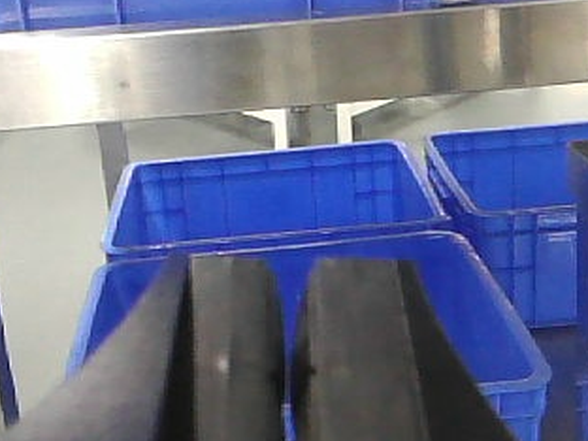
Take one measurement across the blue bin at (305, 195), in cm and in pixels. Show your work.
Actual span ≈ 42.1 cm
Edge pixels: (111, 213), (426, 184)
Apparent span = sqrt((426 - 111)^2 + (213 - 184)^2) = 316 px
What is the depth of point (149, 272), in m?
1.05
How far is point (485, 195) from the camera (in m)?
1.39
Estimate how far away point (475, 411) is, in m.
0.09
